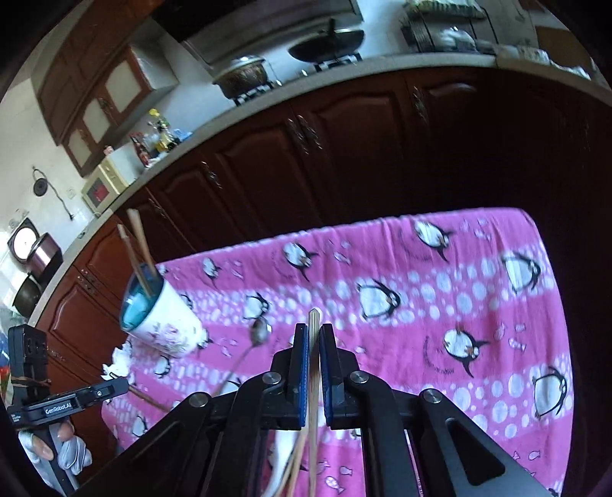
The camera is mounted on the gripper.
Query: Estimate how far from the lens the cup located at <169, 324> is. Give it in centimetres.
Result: 31.6 cm
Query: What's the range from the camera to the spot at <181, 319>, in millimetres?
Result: 343 mm
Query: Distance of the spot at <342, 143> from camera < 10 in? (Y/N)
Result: N
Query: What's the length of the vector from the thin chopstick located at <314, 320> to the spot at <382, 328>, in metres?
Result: 0.173 m
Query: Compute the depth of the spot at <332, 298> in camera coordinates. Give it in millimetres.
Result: 315 mm
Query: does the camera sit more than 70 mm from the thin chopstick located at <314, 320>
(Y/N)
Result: Y
